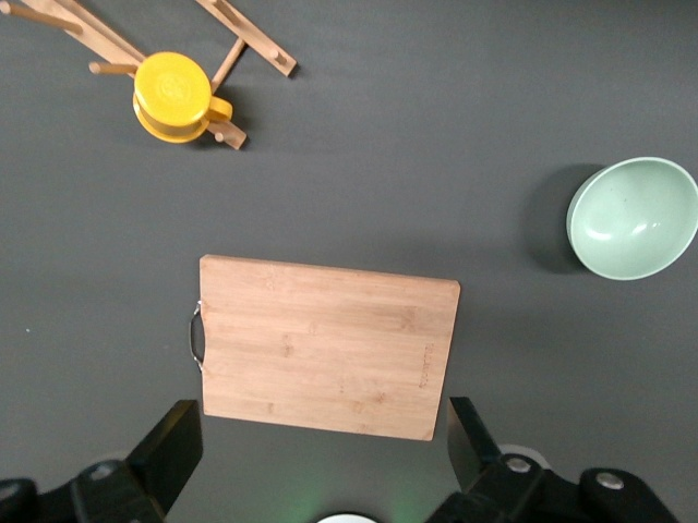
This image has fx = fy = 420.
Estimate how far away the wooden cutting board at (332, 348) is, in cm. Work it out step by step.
Physical size ~ 32.6 cm
Opposite edges: (205, 335), (446, 361)
Size in the image = sqrt((446 - 205)**2 + (361 - 335)**2) = 242 px
Depth = focal length * physical size / size in the image = 420 * 32.6 / 242 = 56.6 cm
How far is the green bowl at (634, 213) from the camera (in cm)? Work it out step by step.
Physical size ~ 13.3 cm
Opposite edges: (632, 159), (632, 279)
Size in the image = 279 - 159 = 120 px
Depth = focal length * physical size / size in the image = 420 * 13.3 / 120 = 46.5 cm
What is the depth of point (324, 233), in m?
0.533
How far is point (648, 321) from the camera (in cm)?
54.3
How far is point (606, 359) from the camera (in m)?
0.561
